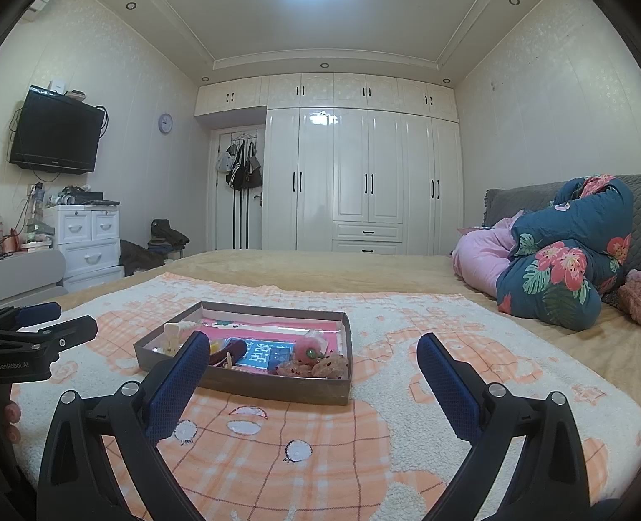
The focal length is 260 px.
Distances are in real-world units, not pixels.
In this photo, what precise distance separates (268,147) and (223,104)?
915mm

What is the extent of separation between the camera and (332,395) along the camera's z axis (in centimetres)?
26.2

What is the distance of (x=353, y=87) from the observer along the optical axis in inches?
100.84

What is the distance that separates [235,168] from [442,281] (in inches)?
122.38

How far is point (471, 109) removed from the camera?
7.132ft

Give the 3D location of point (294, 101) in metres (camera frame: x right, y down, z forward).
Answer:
(-0.296, -1.883, 2.610)

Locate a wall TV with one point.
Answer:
(55, 131)

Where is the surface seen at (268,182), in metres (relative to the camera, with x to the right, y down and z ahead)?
(-0.581, -0.889, 2.779)

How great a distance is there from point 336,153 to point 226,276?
7.460 feet

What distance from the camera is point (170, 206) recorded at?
2.494m

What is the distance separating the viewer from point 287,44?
2115 millimetres

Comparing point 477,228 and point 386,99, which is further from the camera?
point 386,99

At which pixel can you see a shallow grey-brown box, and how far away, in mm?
(274, 386), 264 mm

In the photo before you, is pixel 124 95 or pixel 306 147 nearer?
pixel 124 95

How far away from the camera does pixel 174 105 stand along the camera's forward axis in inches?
86.07

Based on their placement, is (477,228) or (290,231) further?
(290,231)

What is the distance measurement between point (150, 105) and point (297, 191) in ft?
6.290

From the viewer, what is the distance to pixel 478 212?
93.00 inches

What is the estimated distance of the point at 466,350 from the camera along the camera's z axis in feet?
1.227
